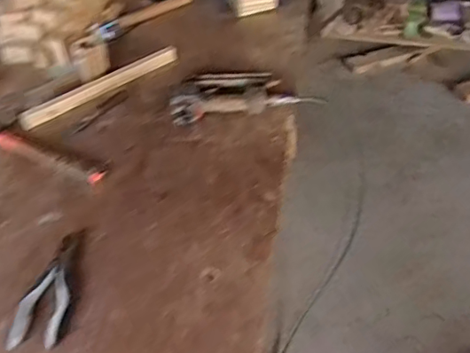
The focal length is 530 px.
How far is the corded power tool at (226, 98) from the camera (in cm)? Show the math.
Opposite edges: (171, 118), (296, 95)
Actual size across the line of sight ≈ 27.2 cm
Size in the image = √((296 − 171)² + (118 − 95)²) = 127 px
Distance = focal length × actual size / size in the image = 530 × 27.2 / 127 = 113.5 cm
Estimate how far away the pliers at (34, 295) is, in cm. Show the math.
Opposite edges: (84, 229), (7, 350)
Actual size across the line of sight ≈ 21.5 cm
Size in the image = √((84 − 7)² + (350 − 229)²) = 143 px
Distance = focal length × actual size / size in the image = 530 × 21.5 / 143 = 79.7 cm
